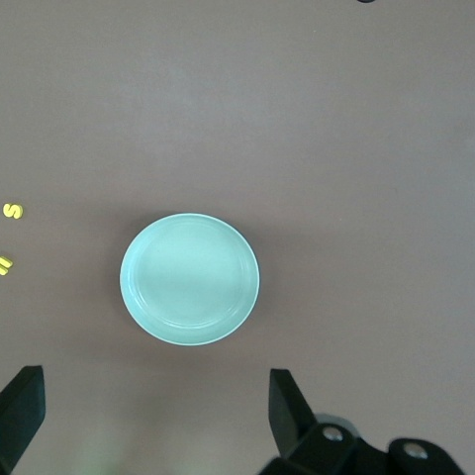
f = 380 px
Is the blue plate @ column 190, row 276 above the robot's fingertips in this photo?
yes
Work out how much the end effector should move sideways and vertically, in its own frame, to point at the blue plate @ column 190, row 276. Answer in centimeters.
right: 2.2, down: 4.2
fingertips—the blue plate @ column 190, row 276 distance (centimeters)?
40.4
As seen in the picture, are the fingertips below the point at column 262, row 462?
no
